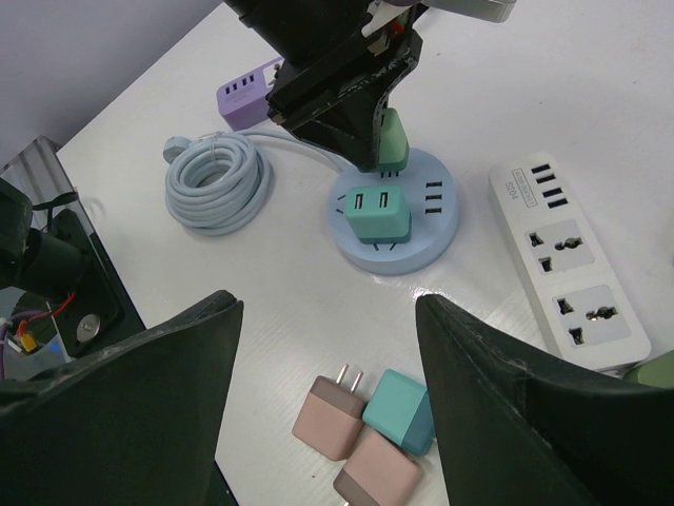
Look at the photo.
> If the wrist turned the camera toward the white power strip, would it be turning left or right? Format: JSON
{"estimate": "right"}
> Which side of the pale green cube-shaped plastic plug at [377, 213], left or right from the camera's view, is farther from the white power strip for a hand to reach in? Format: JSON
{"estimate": "left"}
